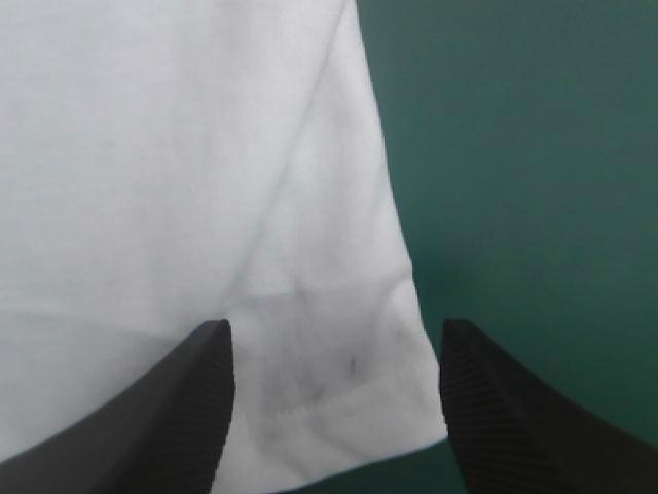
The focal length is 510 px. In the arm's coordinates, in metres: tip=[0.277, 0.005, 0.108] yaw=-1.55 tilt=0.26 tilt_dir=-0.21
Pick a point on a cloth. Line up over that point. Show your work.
Cloth: at (195, 174)
Spot straight below the gripper: (325, 318)
Gap right in the picture: about -0.038 m
Gap up in the picture: about 0.043 m
Picture right, in the arm's axes = (cos(yaw), sin(yaw)) = (cos(-1.55), sin(-1.55)) = (0.021, -1.000)
Picture up, in the arm's axes = (-sin(yaw), cos(yaw)) = (1.000, 0.021)
Move = gap right * picture right + gap up * picture up = -0.038 * (0.021, -1.000) + 0.043 * (1.000, 0.021) = (0.042, 0.039) m
New position = tip + move = (0.277, 0.005) + (0.042, 0.039) = (0.319, 0.044) m
Length of the move = sqrt(0.042^2 + 0.039^2) = 0.057 m
Already lined up (within 0.02 m)? 0.057 >= 0.02, so no
